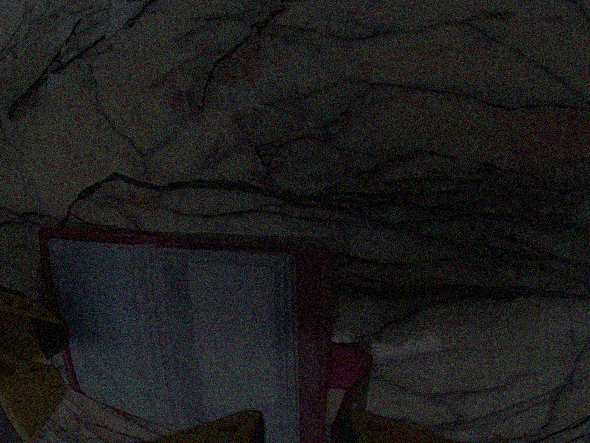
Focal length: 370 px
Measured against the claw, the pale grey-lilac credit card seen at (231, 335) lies left.
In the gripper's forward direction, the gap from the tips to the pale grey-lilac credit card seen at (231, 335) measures 4.6cm.
